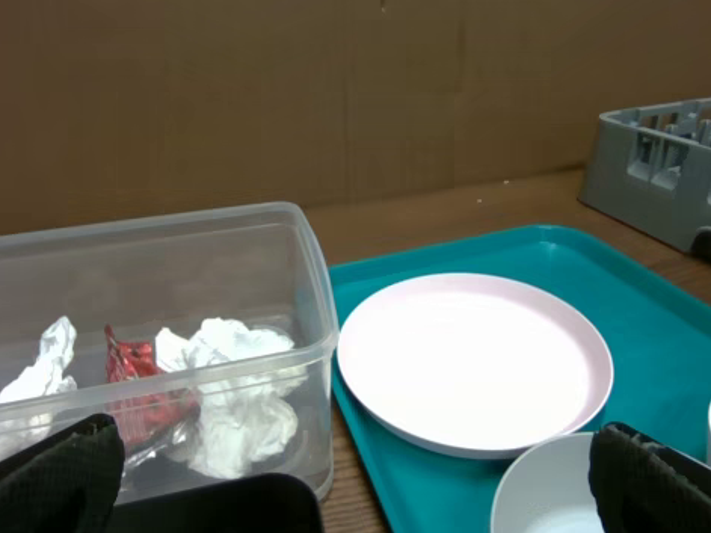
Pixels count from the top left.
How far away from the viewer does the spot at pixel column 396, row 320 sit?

Depth: 390 mm.

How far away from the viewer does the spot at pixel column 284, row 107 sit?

Depth: 557 mm.

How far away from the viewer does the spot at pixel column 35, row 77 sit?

Depth: 486 mm.

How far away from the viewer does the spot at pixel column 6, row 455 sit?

Depth: 210 mm.

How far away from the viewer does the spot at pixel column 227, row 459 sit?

Depth: 269 mm.

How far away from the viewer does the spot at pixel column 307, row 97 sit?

Depth: 558 mm.

